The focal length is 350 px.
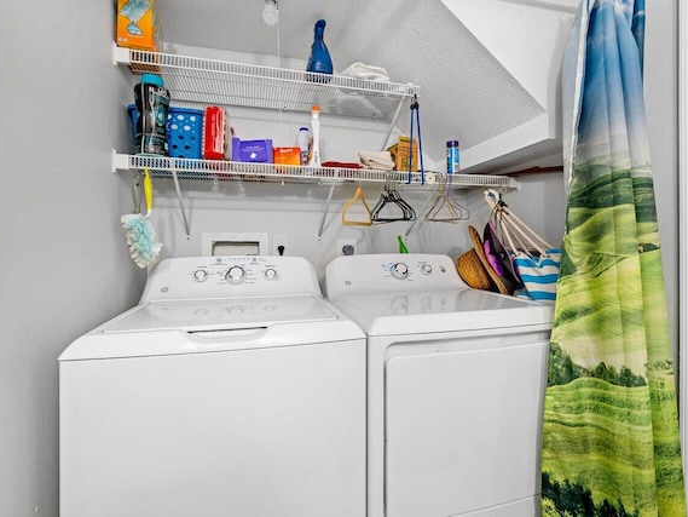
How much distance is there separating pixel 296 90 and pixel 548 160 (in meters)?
1.16

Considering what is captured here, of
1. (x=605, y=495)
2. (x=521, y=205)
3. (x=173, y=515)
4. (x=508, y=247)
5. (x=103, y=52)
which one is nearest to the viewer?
(x=173, y=515)

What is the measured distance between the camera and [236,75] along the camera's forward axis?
1448 mm

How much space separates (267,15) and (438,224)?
1.31 meters

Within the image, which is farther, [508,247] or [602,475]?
[508,247]

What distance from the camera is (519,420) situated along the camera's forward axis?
1.05 m

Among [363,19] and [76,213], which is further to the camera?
[363,19]

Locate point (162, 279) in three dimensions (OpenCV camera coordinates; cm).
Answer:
(-70, 8, 139)

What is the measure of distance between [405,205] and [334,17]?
0.89m

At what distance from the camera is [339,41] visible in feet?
5.60

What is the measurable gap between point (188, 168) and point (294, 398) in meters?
0.93

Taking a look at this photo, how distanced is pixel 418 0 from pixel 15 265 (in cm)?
147

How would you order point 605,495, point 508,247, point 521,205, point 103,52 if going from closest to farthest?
point 605,495 → point 103,52 → point 508,247 → point 521,205

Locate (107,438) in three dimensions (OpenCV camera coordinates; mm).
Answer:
(-514, 391, 778)

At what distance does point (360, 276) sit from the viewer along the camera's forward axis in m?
1.55

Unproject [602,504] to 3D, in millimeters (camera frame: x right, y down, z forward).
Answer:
(727, 689, 973)

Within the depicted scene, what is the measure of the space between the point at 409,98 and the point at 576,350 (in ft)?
4.17

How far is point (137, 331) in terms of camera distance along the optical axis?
0.85 m

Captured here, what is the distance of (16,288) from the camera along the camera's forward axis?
73 cm

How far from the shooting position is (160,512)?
0.81 metres

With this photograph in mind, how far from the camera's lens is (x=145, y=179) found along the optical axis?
1332 millimetres

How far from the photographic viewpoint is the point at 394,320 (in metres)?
0.97

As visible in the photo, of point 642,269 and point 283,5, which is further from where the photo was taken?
point 283,5
